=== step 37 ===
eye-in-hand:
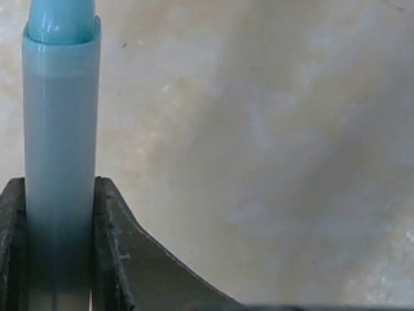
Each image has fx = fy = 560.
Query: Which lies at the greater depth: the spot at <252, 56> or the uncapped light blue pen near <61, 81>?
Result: The spot at <252, 56>
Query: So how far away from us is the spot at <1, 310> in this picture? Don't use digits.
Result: Sixty-four millimetres
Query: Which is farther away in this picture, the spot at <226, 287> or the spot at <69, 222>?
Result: The spot at <226, 287>
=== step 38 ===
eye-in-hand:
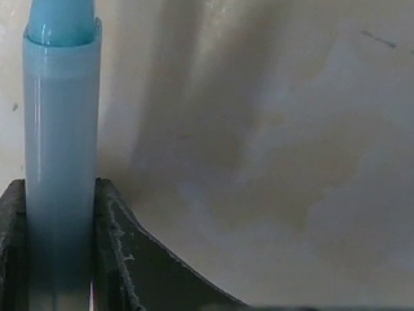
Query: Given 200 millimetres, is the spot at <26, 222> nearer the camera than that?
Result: Yes
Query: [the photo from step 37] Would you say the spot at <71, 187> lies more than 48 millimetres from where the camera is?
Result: Yes
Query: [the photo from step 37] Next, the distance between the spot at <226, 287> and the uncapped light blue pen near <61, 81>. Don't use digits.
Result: One hundred thirty-six millimetres
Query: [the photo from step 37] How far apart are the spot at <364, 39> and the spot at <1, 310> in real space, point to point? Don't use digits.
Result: One hundred sixty-three millimetres
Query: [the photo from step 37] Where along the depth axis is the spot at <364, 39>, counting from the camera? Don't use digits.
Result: One hundred ninety-eight millimetres
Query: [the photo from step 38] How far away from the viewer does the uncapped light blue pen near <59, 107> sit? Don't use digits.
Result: Ninety-eight millimetres
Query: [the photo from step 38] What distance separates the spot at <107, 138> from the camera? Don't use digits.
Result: One hundred forty-four millimetres
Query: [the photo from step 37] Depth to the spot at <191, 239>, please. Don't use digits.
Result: Two hundred thirteen millimetres
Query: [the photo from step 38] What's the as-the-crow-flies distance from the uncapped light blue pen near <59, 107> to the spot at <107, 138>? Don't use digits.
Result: Forty-six millimetres
